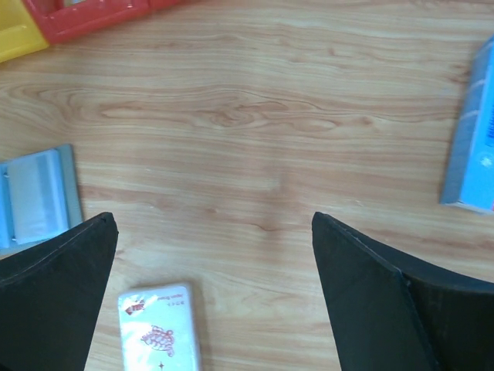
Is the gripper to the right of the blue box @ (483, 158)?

no

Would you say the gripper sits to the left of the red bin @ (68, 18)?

no

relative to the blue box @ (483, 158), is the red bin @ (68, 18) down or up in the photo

up

